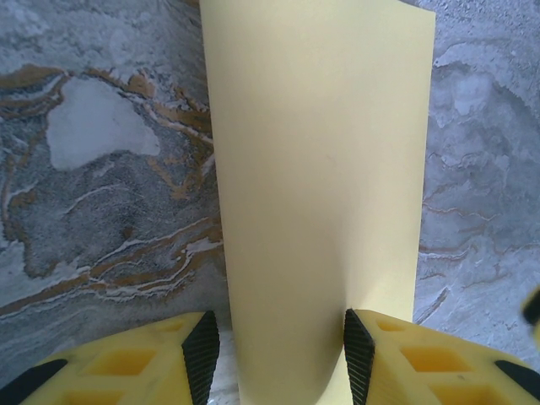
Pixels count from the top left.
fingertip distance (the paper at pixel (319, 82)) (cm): 6.8
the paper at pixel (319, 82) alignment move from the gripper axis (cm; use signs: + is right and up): [1.0, 6.3]
